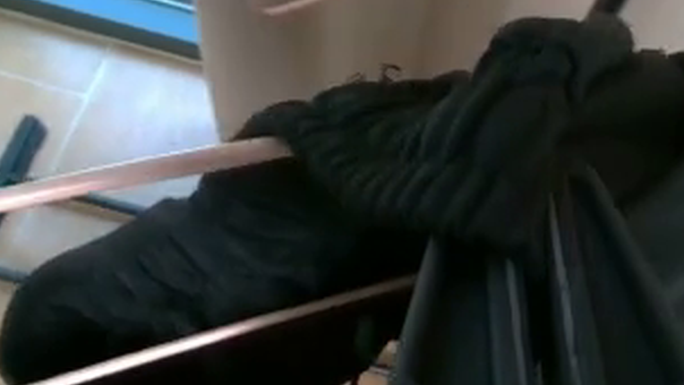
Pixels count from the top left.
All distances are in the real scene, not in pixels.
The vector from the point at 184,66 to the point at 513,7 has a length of 0.82m.
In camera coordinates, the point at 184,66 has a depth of 1.50m.
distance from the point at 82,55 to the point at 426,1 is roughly 0.79m
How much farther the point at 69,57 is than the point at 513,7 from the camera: 0.64m.
